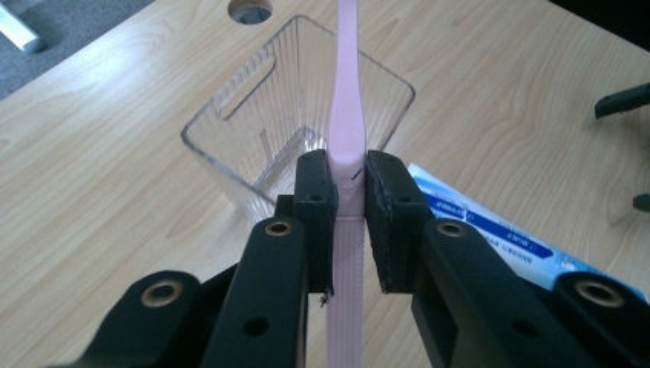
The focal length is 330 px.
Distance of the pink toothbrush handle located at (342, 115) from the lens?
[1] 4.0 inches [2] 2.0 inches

[1] 4.0 inches

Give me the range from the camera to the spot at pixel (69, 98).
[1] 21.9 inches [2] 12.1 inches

[2] 12.1 inches

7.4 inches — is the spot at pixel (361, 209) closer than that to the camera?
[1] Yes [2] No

[1] Yes

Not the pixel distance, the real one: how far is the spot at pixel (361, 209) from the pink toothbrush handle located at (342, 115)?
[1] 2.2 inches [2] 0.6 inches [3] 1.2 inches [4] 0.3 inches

[3] 1.2 inches

